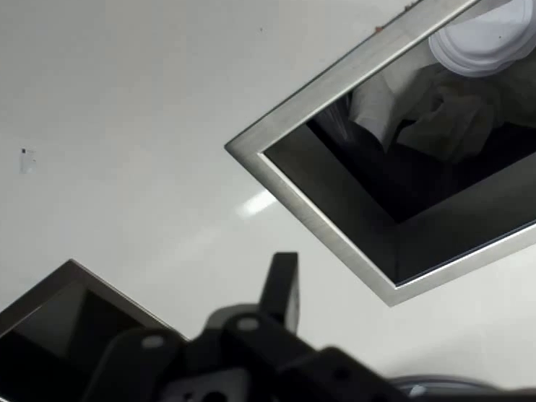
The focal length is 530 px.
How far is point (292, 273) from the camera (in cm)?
14.3
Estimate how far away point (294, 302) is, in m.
0.136
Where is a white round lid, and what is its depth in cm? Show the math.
Pixel: (488, 33)
Endpoints: (484, 13), (517, 60)
Span in pixels = sqrt((517 - 484)**2 + (60 - 13)**2) = 57 px
Actual span ~ 5.0 cm
Distance = focal length * actual span / span in pixels = 530 * 5.0 / 57 = 46.5 cm
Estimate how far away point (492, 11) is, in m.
0.435
